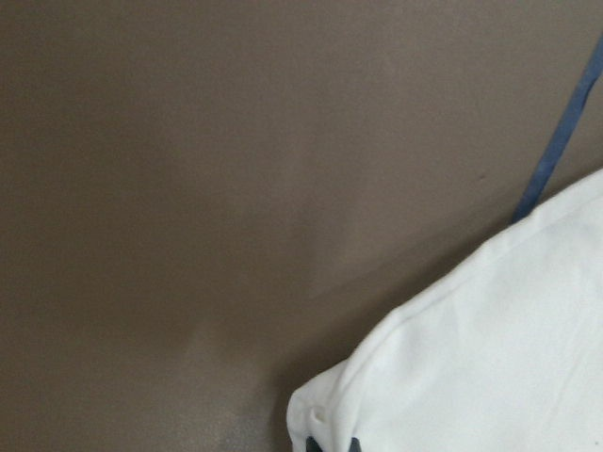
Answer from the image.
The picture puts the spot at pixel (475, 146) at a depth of 18.5 centimetres.
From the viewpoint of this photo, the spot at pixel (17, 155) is 13.1 centimetres away.
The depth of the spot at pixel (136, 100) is 14.0 centimetres.
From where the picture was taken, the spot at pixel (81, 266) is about 14.1 centimetres away.
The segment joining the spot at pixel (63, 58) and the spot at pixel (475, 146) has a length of 15.5 centimetres.
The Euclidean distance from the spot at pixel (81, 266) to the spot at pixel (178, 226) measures 3.3 centimetres.
